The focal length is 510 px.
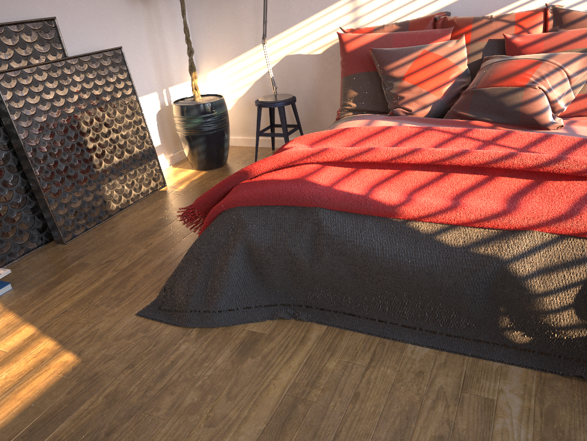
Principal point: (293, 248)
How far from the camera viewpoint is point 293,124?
442cm

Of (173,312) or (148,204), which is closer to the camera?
(173,312)

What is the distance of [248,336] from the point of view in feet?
6.96

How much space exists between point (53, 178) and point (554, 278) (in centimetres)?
272

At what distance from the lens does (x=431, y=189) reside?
2008 millimetres

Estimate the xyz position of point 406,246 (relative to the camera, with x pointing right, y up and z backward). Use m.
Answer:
(0.43, 0.01, -1.91)

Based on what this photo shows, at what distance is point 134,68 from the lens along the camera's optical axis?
3871 mm

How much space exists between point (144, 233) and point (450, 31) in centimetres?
234

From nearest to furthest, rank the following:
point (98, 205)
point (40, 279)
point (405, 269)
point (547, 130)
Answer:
point (405, 269), point (547, 130), point (40, 279), point (98, 205)

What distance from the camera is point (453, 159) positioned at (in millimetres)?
1984

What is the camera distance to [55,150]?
3.06 metres

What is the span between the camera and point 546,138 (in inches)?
84.4

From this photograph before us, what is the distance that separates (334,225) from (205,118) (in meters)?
2.27

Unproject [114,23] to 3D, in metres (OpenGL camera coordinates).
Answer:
(-1.28, 1.61, -3.65)

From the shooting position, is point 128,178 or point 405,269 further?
point 128,178

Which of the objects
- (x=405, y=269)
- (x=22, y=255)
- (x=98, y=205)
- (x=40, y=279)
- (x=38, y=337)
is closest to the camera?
(x=405, y=269)

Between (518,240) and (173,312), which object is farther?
(173,312)

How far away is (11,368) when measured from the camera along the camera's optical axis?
207 cm

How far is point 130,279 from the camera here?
2.64 m

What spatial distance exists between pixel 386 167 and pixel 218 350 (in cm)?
104

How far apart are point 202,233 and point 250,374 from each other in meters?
0.72

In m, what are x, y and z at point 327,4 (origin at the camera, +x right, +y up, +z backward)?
(0.25, 1.84, -3.85)

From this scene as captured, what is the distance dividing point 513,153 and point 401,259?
588mm
